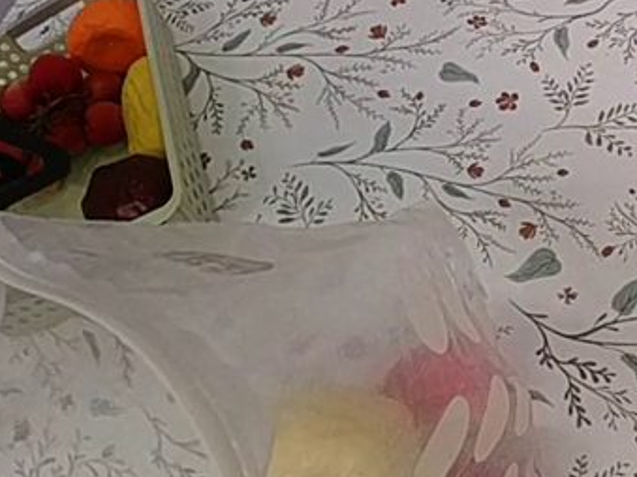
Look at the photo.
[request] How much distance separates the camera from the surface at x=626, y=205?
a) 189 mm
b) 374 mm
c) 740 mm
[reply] b)
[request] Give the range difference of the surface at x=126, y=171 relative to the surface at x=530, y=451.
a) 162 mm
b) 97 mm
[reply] b)
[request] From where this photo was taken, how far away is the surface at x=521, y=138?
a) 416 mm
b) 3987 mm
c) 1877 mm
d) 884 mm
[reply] a)
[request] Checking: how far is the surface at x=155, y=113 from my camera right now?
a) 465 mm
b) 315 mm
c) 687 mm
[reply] a)
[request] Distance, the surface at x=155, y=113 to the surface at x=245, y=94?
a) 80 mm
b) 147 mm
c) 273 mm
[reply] a)
